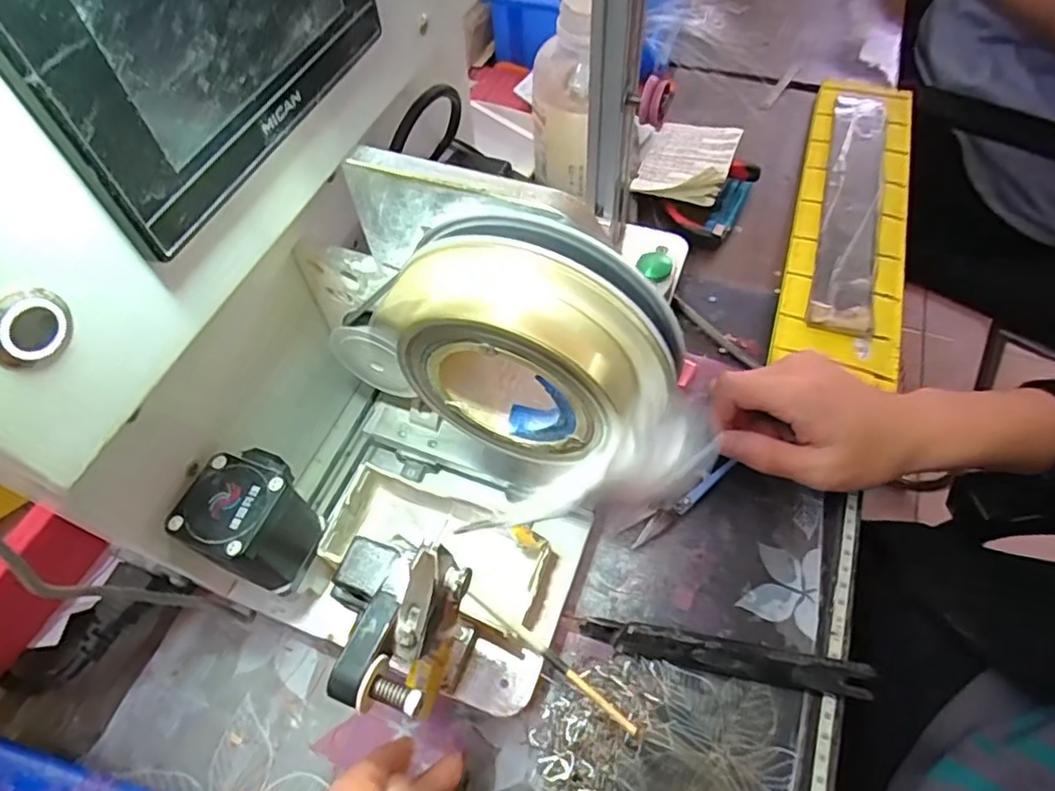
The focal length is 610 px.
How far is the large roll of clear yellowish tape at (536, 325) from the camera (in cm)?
24.4
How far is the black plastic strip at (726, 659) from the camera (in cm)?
32.1
